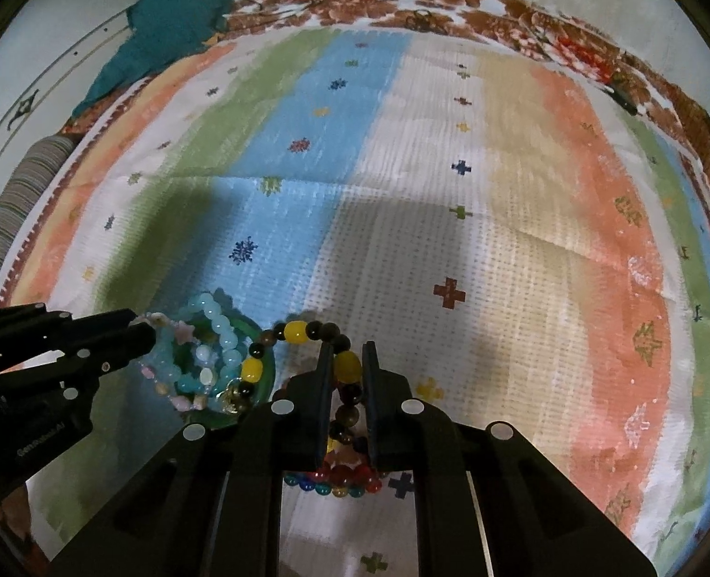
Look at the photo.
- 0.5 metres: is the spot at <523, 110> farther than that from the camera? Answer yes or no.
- No
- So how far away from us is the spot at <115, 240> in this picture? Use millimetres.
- 209 millimetres
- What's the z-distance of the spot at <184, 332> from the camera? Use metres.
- 0.146 metres
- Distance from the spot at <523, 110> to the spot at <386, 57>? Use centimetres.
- 19.3 centimetres
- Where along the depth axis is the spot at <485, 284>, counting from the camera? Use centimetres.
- 16.7 centimetres
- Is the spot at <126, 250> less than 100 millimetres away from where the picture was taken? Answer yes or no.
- No
